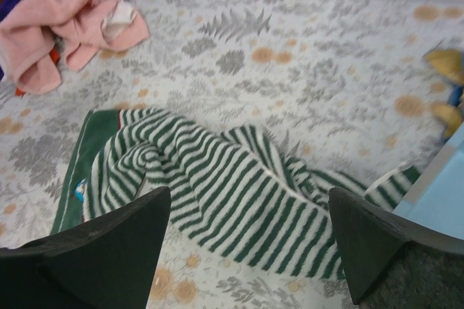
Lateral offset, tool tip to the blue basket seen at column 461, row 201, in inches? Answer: right 10.1 in
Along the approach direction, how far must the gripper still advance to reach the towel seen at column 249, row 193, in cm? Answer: about 11.6 cm
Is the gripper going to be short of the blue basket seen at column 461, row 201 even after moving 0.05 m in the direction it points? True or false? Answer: true
